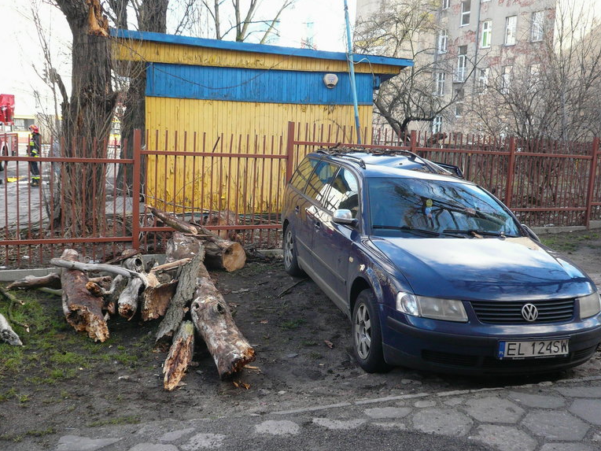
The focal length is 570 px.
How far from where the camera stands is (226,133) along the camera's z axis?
1250cm

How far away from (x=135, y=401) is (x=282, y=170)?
841 cm

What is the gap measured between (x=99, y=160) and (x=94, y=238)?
1077mm

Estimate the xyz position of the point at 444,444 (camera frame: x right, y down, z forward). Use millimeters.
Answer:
(889, 1354, 3539)

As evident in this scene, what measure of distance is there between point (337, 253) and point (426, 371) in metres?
1.55

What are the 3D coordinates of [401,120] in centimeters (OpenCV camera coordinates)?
(437, -455, 2477)

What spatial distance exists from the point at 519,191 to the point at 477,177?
4.10ft

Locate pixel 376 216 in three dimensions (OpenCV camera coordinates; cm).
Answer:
(71, -8, 535)

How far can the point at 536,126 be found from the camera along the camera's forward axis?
18.0 meters

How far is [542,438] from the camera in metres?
3.62

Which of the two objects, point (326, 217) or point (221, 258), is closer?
point (326, 217)

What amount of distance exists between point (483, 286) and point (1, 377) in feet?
12.7

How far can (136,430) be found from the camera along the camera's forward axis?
3.75 meters

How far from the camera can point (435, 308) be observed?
416cm

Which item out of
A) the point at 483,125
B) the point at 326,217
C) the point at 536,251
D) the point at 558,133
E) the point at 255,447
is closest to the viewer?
the point at 255,447

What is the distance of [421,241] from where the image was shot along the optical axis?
4952 mm

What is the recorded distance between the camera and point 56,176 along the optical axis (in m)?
11.0

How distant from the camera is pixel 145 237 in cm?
837

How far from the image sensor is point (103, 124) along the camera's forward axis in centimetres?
942

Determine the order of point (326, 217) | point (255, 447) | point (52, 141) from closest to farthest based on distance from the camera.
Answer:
point (255, 447), point (326, 217), point (52, 141)

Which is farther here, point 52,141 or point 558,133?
point 558,133

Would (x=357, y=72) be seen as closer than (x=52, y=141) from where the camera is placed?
No

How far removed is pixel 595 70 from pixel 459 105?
10.4 meters
